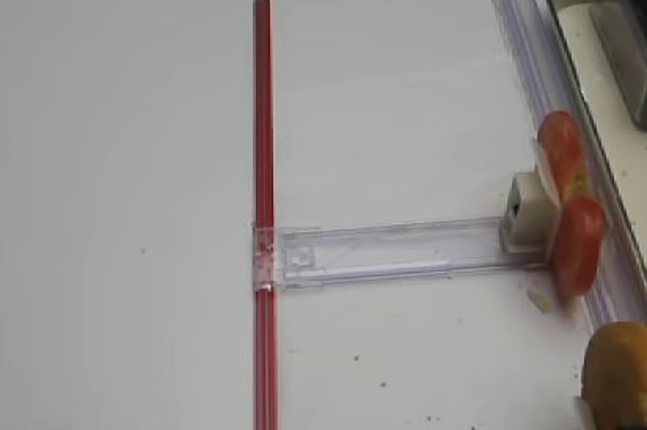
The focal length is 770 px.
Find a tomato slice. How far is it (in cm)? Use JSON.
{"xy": [581, 223], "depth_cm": 34.2}
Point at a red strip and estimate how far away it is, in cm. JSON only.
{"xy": [267, 408], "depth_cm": 36.1}
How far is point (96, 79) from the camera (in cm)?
49.3
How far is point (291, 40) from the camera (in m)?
0.506
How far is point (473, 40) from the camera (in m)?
0.498
